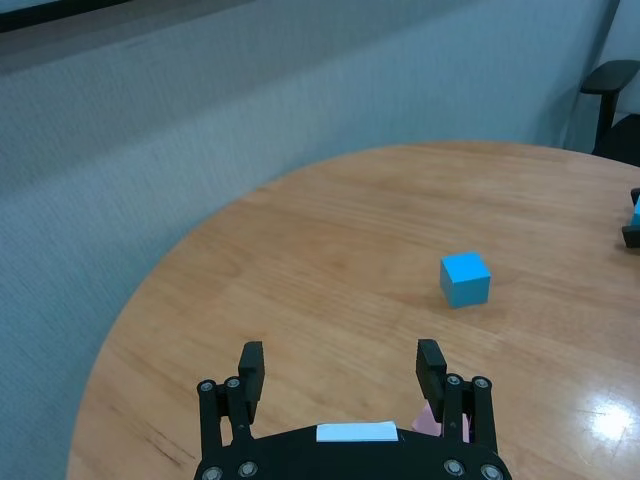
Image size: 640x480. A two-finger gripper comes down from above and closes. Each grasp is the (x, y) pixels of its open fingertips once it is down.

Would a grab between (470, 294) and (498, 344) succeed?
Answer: No

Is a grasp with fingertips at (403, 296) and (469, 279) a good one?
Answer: No

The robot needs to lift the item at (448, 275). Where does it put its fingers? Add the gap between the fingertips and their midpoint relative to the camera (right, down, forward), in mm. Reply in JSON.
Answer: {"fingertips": [[432, 293], [493, 280]], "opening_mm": 52, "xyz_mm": [123, 36, 326]}

